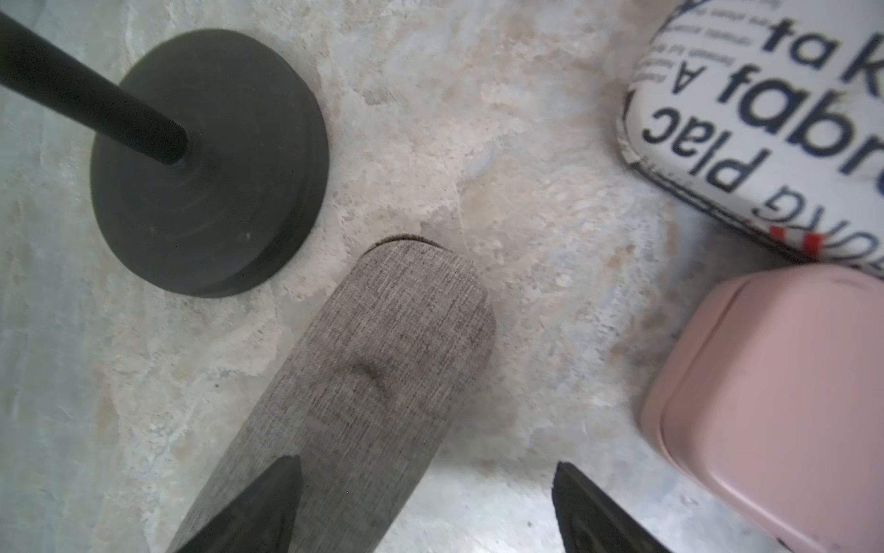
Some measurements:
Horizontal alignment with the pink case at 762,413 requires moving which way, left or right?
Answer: Right for the pink case at 762,413.
